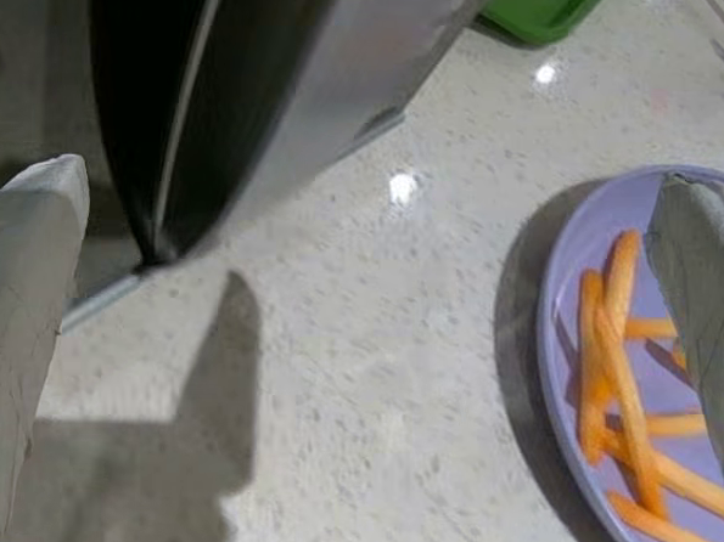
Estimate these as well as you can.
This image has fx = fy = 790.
How far does the camera sit from the spot at (606,27)? Use a full sentence.
The distance between the camera and the spot at (606,27) comes out to 407mm.

Find the distance between the spot at (394,481) and the spot at (239,433). Answer in a sentence.
The straight-line distance between the spot at (394,481) and the spot at (239,433) is 56mm.

Tell me the distance from the camera to the spot at (394,421). Tell me briefly.
The spot at (394,421) sits 277mm from the camera.

As seen in the photo, which lies farther from the camera: the spot at (291,429) or the spot at (576,338)? Answer in a sentence.
Of the spot at (291,429) and the spot at (576,338), the one farther from the camera is the spot at (576,338).

Estimate, in the real 3D scene, the distance from the spot at (576,338) to the spot at (74,500). Answer in a sentence.
Between the spot at (576,338) and the spot at (74,500), the distance is 196mm.

Would the spot at (394,481) be more than 400mm from the camera in this shot? True or false?
False

What's the as-the-crow-flies distance from the spot at (394,421) to the spot at (606,27)? Answer in a sentence.
Between the spot at (394,421) and the spot at (606,27), the distance is 249mm.

